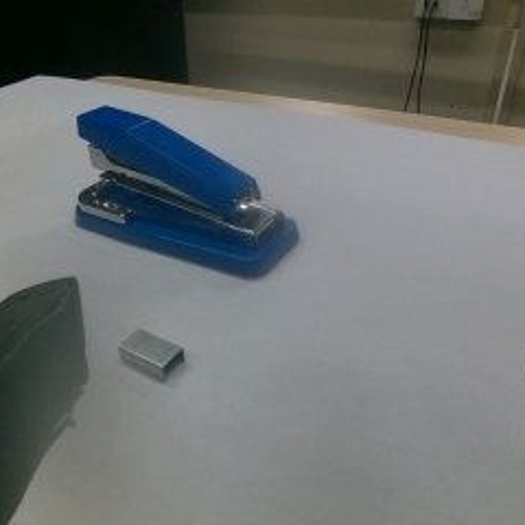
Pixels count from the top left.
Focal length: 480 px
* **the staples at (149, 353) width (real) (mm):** 14
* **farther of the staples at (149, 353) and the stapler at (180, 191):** stapler
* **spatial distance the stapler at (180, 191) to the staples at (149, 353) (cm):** 9.3
